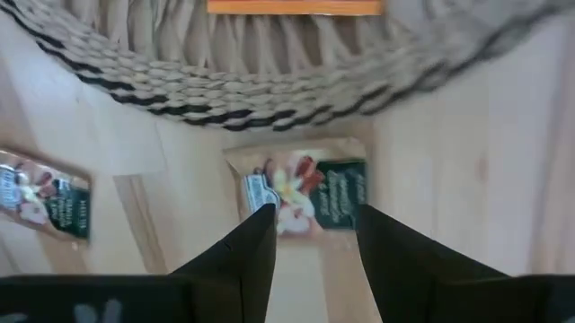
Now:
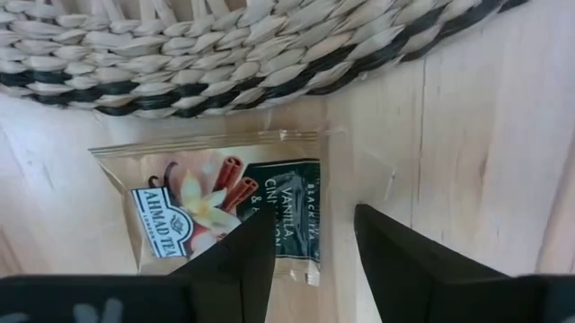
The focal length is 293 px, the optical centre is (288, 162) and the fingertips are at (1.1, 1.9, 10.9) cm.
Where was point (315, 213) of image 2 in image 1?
[363, 198]
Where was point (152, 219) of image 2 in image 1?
[254, 196]
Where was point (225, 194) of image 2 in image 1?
[301, 181]
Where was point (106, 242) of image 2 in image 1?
[221, 213]
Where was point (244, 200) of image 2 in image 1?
[314, 186]
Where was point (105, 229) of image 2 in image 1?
[222, 203]
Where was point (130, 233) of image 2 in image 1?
[239, 207]
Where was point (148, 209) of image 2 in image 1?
[252, 189]
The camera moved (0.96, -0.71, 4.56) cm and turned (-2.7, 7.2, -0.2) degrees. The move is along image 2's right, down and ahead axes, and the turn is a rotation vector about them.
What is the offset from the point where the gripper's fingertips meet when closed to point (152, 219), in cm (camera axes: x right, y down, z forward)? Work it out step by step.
Match in image 1: (254, 196)
Lens distortion: small
Corrected for the turn = (254, 196) rotated by (2.7, -7.2, 0.2) degrees = (216, 182)
Shift in x = 216 - 152 = 64 px
Pixels from centre = 216 - 288 = -72 px
Depth = (focal length * move right - pixels from centre * move ahead) / shift = (293 * 0.96 - (-72) * 4.56) / 64 = (281.28 - (-328.32)) / 64 = 609.6 / 64 = 9.5 cm
Right of the camera = (x - centre x) * depth / focal length = (152 - 288) * 9.5 / 293 = -4.4 cm
Down from the camera = (y - centre y) * depth / focal length = (219 - 162) * 9.5 / 293 = 1.8 cm
From the fingertips = (right, down, depth) - fingertips = (-4.4, 1.8, 9.5) - (1.1, 1.9, 10.9) = (-5.5, -0.1, -1.4) cm
Would closing now pinch that exact spot? no
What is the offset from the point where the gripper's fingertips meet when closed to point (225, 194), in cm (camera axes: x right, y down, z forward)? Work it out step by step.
Match in image 1: (301, 181)
Lens distortion: small
Corrected for the turn = (301, 181) rotated by (2.7, -7.2, 0.2) degrees = (264, 167)
Shift in x = 264 - 225 = 39 px
Pixels from centre = 264 - 288 = -24 px
Depth = (focal length * move right - pixels from centre * move ahead) / shift = (293 * 0.96 - (-24) * 4.56) / 39 = (281.28 - (-109.44)) / 39 = 390.72 / 39 = 10.0 cm
Right of the camera = (x - centre x) * depth / focal length = (225 - 288) * 10.0 / 293 = -2.2 cm
Down from the camera = (y - centre y) * depth / focal length = (194 - 162) * 10.0 / 293 = 1.1 cm
From the fingertips = (right, down, depth) - fingertips = (-2.2, 1.1, 10.0) - (1.1, 1.9, 10.9) = (-3.3, -0.8, -0.9) cm
Would closing now pinch that exact spot? maybe
